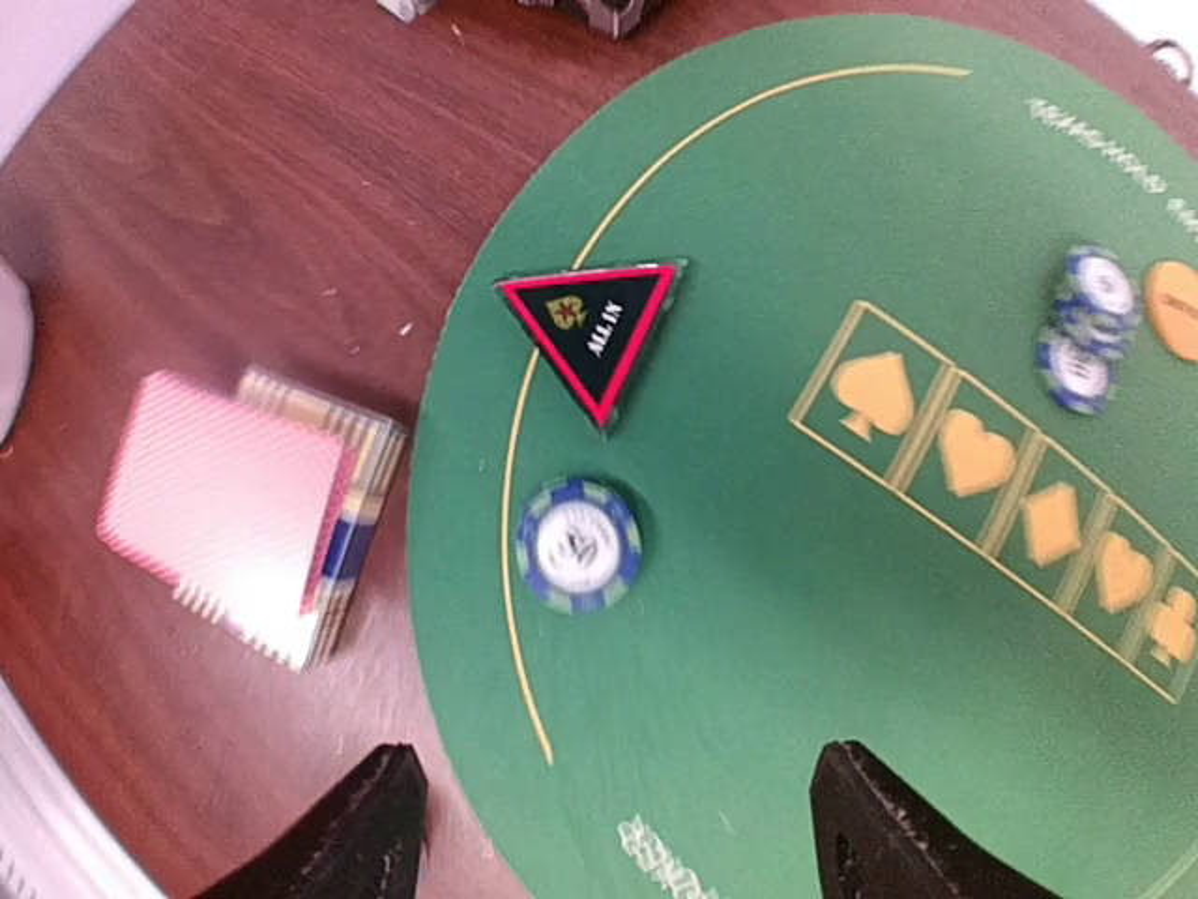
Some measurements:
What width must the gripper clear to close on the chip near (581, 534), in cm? Looks like 4.0 cm.
